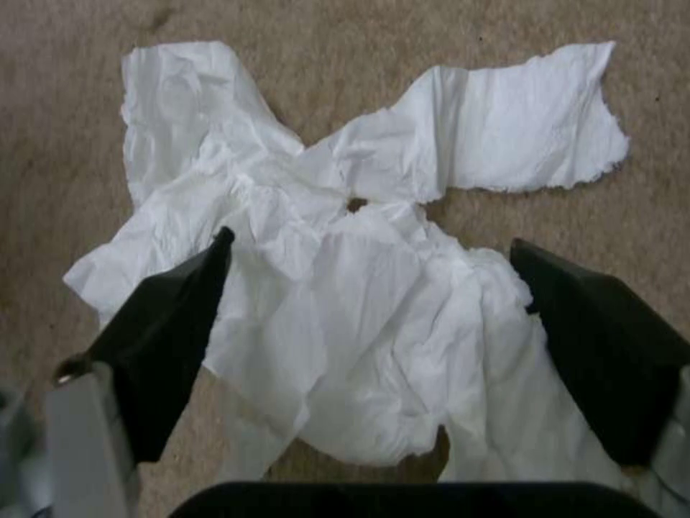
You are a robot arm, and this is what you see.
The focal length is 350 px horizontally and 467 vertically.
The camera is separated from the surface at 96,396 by 6 cm.
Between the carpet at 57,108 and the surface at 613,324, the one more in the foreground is the surface at 613,324.
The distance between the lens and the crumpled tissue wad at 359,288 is 11 cm.
